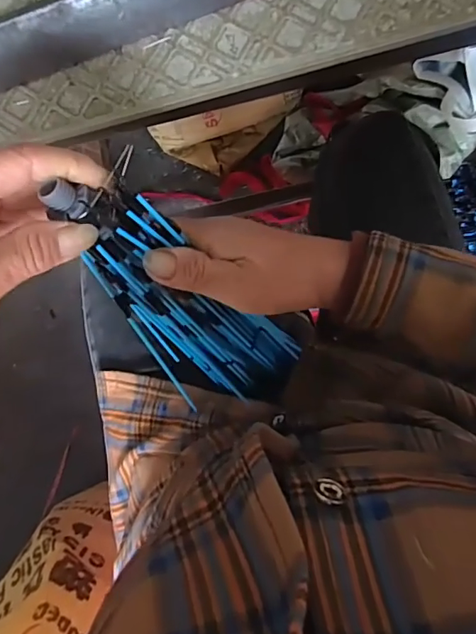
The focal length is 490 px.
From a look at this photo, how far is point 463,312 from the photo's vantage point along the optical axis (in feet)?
0.848

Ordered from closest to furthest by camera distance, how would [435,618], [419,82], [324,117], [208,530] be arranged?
1. [435,618]
2. [208,530]
3. [419,82]
4. [324,117]

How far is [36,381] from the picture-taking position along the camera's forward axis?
1142mm

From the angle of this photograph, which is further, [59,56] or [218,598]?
[59,56]

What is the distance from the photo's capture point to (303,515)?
21.0 centimetres

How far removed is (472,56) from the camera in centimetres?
69.7

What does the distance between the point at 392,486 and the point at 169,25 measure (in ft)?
0.914

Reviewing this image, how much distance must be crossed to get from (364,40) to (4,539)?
4.194 ft

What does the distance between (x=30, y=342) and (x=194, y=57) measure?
970 mm

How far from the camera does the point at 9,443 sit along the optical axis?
1.185 metres

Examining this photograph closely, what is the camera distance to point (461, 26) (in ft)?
0.843

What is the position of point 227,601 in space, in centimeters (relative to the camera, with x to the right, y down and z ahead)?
(-0.3, 10.3, 20.2)

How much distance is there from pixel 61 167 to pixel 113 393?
334 mm

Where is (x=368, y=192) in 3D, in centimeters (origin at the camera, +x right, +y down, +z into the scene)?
(13.0, -12.7, 46.2)

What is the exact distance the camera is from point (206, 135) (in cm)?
95.0

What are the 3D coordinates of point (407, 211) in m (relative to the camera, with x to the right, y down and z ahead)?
(0.162, -0.104, 0.446)

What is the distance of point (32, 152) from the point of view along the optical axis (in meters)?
0.210

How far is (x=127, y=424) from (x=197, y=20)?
1.230 ft

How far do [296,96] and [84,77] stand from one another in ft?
2.347

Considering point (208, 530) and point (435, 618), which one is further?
point (208, 530)

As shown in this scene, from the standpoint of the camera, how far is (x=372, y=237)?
27.9 centimetres

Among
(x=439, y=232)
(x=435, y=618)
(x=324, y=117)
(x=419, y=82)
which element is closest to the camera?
(x=435, y=618)
